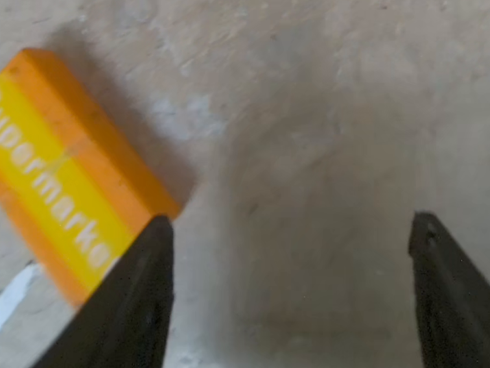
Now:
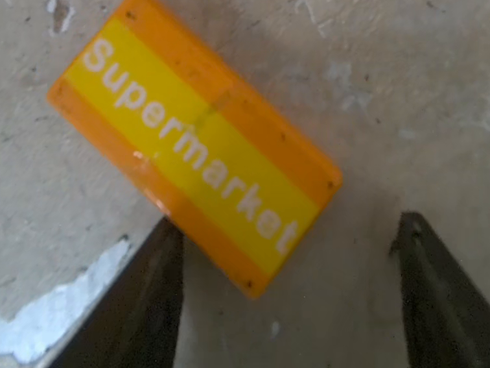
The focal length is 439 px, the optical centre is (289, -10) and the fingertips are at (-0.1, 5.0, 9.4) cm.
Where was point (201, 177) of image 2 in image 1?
[50, 212]
